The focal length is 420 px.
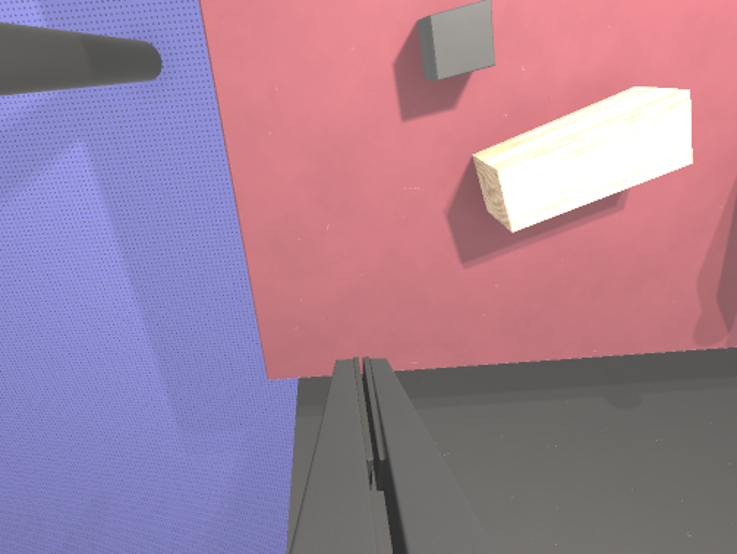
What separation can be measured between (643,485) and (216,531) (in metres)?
1.816

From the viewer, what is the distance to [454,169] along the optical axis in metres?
0.374

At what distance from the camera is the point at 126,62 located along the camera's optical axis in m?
0.798

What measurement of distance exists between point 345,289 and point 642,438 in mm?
629

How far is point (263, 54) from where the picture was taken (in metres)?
0.316

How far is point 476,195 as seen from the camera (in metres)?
0.388

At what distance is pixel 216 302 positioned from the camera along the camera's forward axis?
130.3 cm

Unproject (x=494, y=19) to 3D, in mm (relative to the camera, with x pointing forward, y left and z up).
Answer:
(325, -94, 195)

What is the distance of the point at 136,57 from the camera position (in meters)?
0.845

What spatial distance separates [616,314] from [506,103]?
260 millimetres

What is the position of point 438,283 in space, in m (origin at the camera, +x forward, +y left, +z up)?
(0.426, -0.069, -0.007)

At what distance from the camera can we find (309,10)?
30.7 centimetres

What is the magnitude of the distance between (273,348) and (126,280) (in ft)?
3.378

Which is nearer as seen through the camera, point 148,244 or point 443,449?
point 443,449

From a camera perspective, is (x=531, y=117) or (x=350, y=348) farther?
(x=350, y=348)

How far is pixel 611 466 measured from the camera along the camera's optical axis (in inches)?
27.20

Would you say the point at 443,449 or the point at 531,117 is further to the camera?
the point at 443,449
